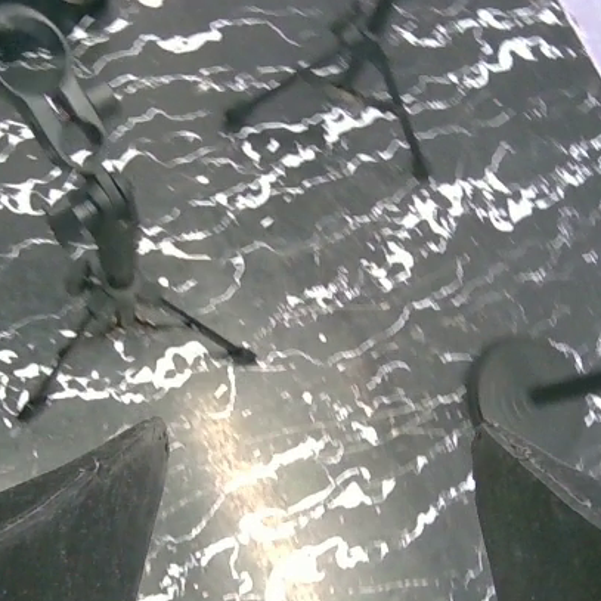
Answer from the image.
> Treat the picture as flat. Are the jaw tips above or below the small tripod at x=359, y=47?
below
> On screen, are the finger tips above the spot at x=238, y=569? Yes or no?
yes
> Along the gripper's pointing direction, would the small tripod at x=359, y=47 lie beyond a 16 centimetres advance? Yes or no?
yes
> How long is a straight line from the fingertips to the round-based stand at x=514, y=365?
~36.6 centimetres
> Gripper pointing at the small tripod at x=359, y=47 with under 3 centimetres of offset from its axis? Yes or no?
no
